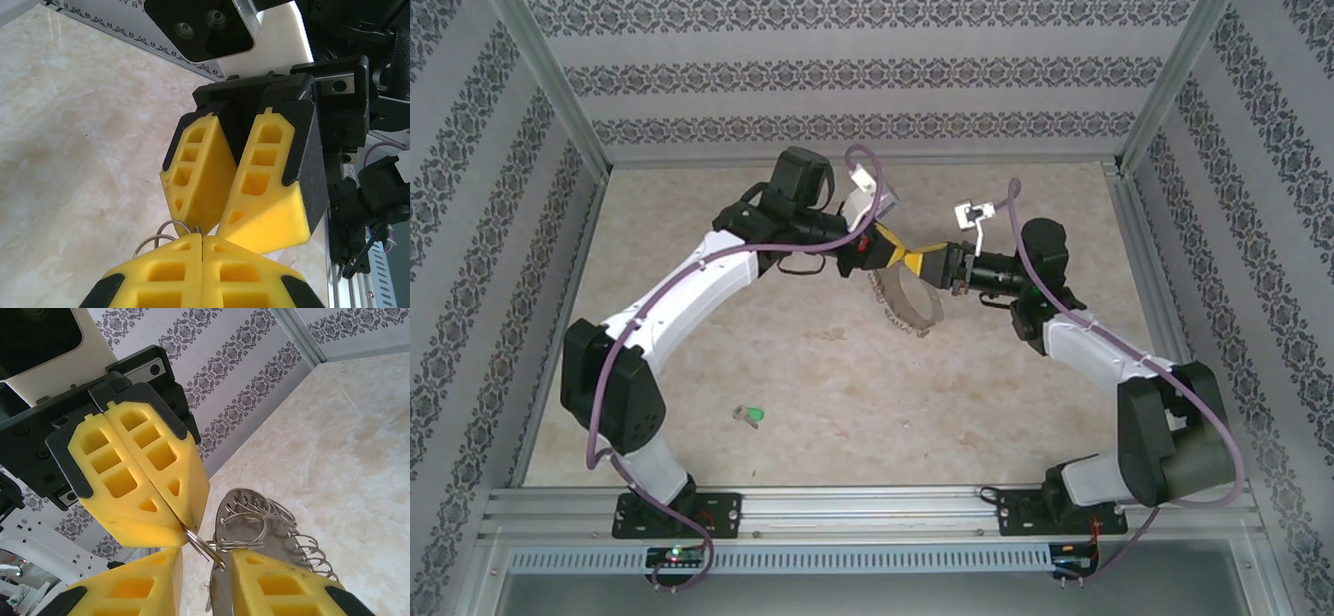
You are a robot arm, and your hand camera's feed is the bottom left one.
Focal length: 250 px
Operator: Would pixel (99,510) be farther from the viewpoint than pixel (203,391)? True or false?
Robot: false
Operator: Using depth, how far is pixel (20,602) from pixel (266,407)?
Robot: 82.7 centimetres
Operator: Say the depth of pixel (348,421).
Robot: 48.1 centimetres
